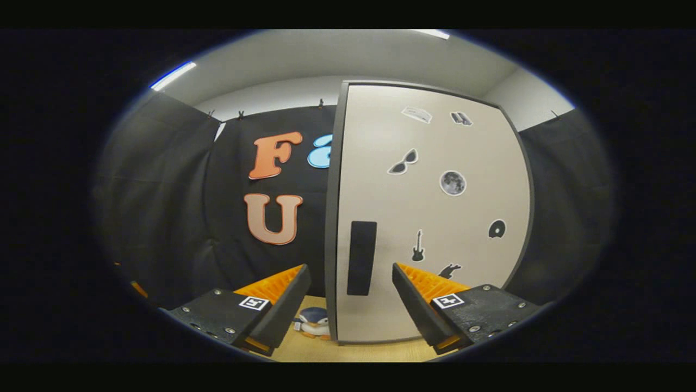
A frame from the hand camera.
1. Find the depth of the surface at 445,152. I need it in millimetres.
Looks like 240 millimetres.
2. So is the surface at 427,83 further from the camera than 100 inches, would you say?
no
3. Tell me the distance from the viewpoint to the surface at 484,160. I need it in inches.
About 9.3 inches from the camera.
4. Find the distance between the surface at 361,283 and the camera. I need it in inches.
Somewhere near 9.0 inches.
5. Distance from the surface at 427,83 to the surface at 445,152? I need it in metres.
approx 2.140 metres
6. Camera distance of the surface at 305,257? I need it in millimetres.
The camera is 809 millimetres from the surface at 305,257.
